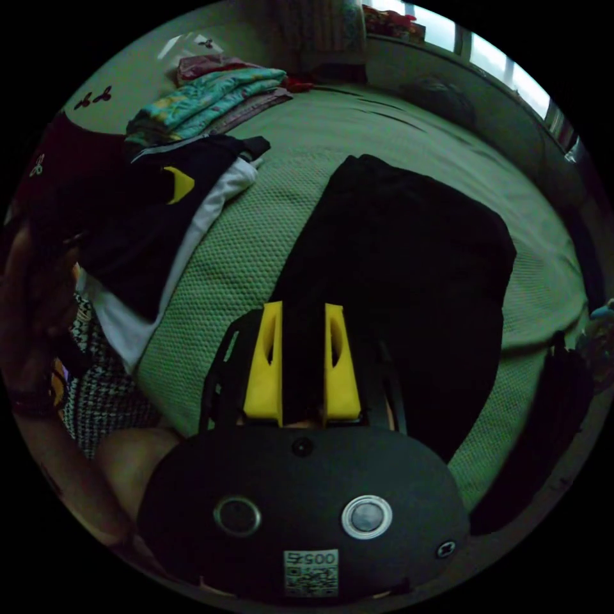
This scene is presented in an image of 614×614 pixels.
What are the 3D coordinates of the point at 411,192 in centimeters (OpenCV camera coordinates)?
(14.4, -16.6, 19.4)

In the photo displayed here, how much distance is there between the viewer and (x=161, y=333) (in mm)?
210

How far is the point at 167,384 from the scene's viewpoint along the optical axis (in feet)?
0.640

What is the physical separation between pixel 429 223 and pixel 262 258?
22.1 cm

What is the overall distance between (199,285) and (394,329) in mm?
244

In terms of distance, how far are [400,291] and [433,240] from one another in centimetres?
9.3

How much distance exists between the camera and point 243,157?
22.0 centimetres

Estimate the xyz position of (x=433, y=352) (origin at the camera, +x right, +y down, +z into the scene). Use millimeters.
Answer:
(132, 43, 160)

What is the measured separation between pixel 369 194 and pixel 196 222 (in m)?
0.237

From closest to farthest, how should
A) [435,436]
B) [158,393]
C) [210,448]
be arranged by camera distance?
[210,448]
[435,436]
[158,393]

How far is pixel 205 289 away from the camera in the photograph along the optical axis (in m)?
0.210

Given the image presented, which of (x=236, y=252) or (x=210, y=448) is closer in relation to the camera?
(x=210, y=448)

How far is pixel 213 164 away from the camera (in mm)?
188

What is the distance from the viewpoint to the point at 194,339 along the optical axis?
0.200 m

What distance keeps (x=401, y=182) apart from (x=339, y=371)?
0.272 m

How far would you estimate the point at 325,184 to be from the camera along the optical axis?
0.756ft

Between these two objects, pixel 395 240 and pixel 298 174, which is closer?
pixel 395 240

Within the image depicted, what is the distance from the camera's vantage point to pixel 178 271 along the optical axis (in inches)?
8.30

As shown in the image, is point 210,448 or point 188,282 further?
point 188,282

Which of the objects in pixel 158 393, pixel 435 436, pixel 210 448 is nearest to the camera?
pixel 210 448

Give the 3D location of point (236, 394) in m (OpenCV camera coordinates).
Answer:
(-0.029, 0.033, 0.064)

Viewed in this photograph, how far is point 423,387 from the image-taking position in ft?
0.511

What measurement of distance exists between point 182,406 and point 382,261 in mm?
315
